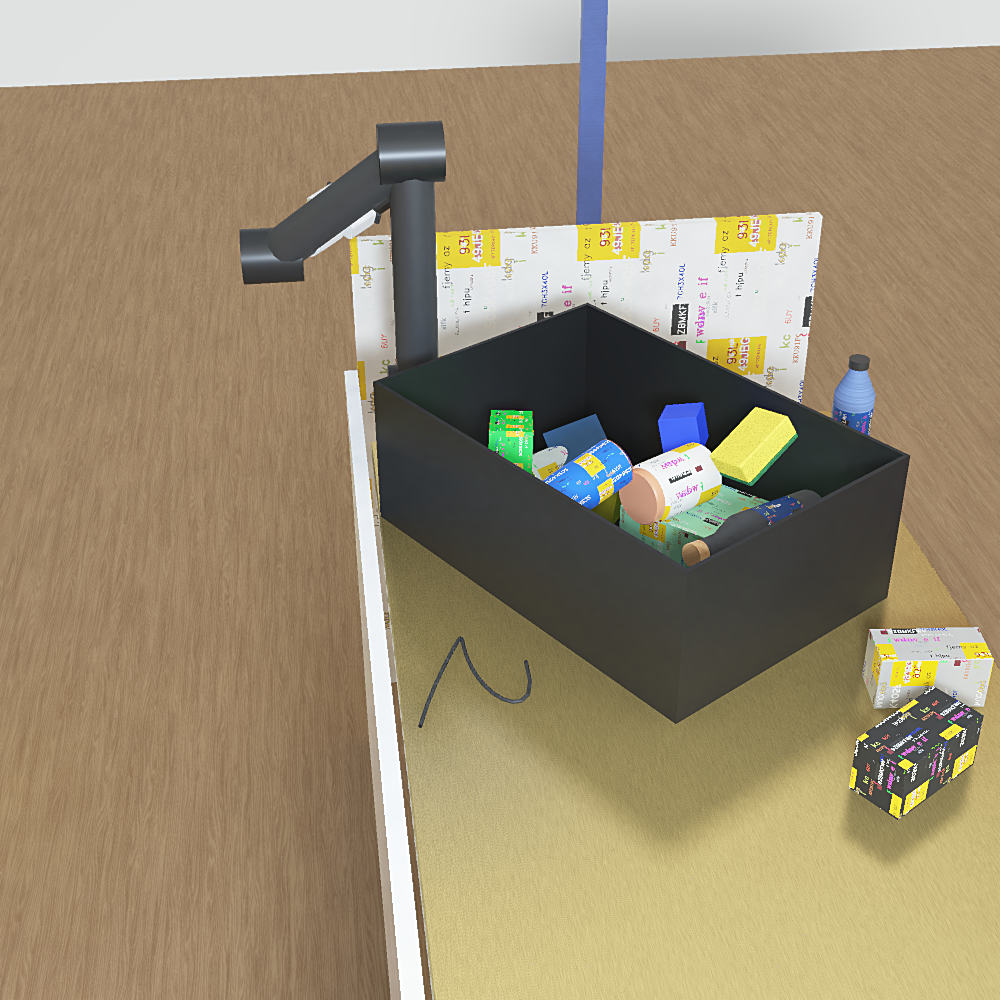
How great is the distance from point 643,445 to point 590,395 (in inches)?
4.96

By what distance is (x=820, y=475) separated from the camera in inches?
79.62

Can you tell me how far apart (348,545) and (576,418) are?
3.297 ft

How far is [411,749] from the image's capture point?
1.761 meters

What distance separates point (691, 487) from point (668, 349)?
0.928ft

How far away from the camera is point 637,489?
1967 mm

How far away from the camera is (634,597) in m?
1.773

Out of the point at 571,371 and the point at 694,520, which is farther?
the point at 571,371

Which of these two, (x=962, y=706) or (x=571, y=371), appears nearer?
(x=962, y=706)

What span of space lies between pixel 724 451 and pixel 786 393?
0.694m

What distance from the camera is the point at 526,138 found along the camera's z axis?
5.500 meters

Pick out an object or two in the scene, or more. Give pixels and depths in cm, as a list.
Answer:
- block (682,425): 203.8 cm
- can (594,474): 191.5 cm

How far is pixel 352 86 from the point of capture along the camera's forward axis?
6.050m

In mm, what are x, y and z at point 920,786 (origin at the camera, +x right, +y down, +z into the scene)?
(463, 316, 1660)

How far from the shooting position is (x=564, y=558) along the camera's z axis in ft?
6.098

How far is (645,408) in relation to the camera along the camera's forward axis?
225.9cm

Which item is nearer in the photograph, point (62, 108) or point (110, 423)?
point (110, 423)

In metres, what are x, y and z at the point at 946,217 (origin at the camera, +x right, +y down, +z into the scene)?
(1.430, -0.905, 4.827)
